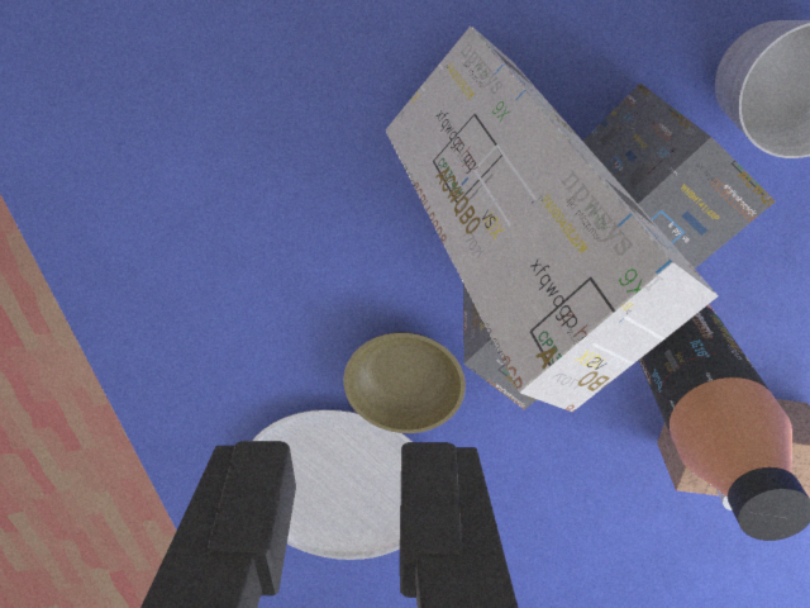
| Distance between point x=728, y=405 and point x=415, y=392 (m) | 0.202 |
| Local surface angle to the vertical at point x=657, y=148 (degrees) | 0 |
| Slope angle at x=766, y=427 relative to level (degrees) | 67 |
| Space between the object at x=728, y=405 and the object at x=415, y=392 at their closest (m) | 0.106 |
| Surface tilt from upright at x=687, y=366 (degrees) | 0 |
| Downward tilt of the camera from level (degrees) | 61 |
